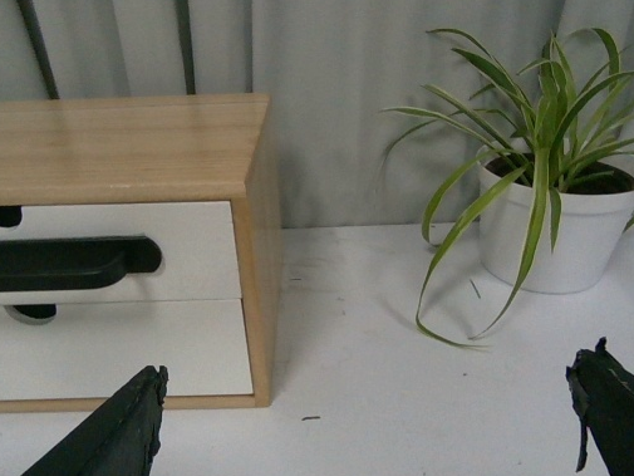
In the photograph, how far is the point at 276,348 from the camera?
0.503 m

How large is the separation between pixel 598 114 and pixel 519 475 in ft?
1.289

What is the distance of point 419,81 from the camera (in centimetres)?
61.3

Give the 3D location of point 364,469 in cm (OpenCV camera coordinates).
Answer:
(3.7, 17.8, 37.8)

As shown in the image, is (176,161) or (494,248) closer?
(176,161)

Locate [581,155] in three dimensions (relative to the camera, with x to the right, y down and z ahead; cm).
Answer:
(28.3, -8.8, 54.0)

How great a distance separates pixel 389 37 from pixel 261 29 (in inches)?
5.82

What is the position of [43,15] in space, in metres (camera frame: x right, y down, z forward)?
(-0.303, -0.246, 0.550)

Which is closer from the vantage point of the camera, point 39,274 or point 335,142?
point 39,274

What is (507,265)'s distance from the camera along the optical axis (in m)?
0.580

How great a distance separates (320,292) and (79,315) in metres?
0.283

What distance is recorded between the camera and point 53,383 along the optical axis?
41.2 centimetres

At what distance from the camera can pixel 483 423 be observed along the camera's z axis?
1.359 ft

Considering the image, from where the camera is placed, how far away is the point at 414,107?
575mm

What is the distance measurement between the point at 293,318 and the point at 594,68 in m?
0.451

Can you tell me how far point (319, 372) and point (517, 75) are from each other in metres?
0.428

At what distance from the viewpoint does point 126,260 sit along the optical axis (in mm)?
342

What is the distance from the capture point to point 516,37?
594mm

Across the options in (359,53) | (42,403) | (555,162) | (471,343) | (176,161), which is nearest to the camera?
(176,161)

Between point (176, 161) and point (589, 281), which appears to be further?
point (589, 281)

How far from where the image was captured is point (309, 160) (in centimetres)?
66.7

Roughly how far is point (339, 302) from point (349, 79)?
268 mm

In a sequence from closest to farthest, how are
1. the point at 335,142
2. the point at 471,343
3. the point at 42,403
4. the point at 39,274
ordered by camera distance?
the point at 39,274 → the point at 42,403 → the point at 471,343 → the point at 335,142
